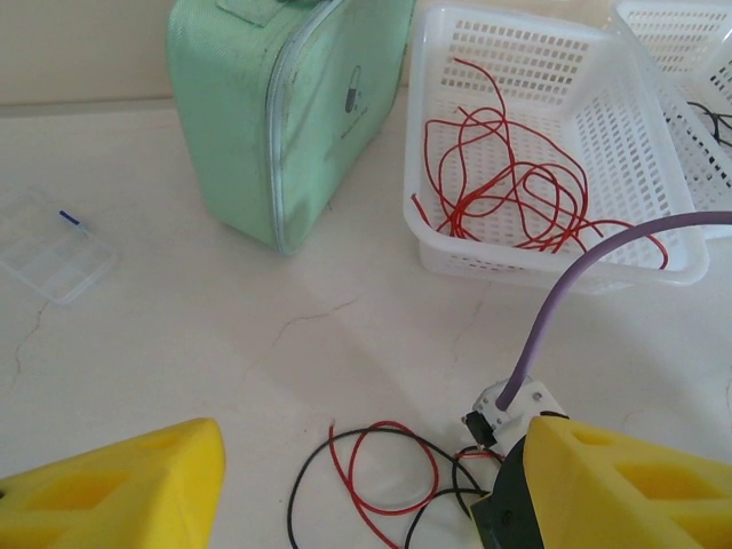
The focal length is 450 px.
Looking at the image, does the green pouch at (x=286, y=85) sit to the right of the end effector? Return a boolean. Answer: false
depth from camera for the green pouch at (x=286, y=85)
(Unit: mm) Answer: 266 mm
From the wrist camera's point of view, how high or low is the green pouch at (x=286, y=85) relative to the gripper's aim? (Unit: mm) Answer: 58 mm up
